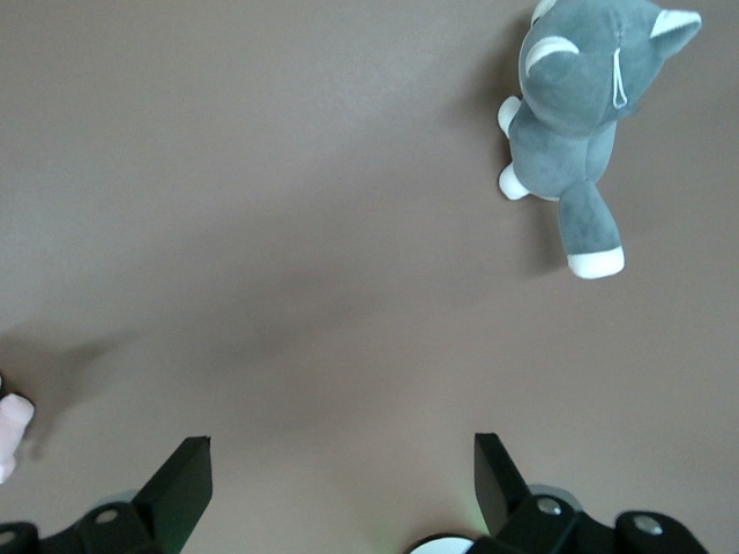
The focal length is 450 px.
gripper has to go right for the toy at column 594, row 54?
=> Yes
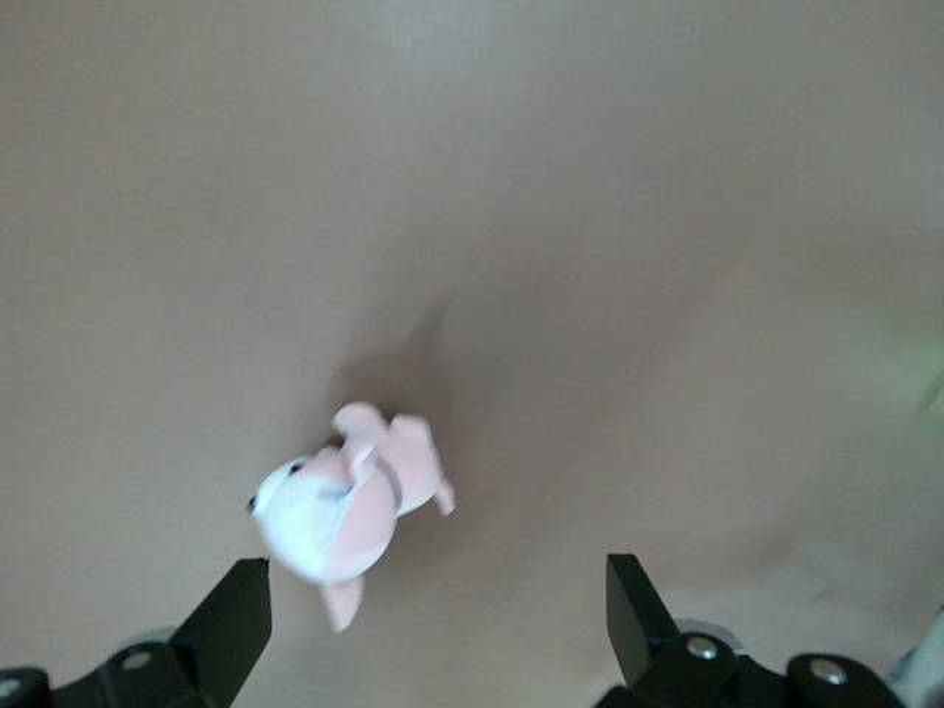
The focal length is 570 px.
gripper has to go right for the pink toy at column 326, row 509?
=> No
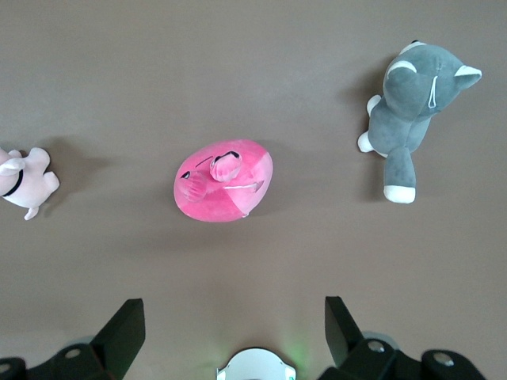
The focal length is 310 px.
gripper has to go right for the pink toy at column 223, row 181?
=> No
